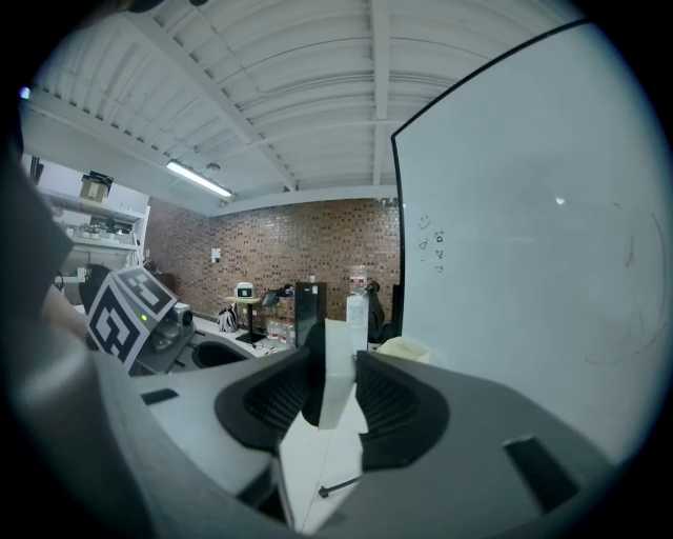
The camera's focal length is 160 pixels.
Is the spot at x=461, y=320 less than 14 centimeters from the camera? nope
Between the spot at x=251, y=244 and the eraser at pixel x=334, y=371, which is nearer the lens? the eraser at pixel x=334, y=371
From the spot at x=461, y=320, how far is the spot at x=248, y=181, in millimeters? 3568 millimeters
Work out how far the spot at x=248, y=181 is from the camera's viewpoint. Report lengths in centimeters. 266.2 centimeters
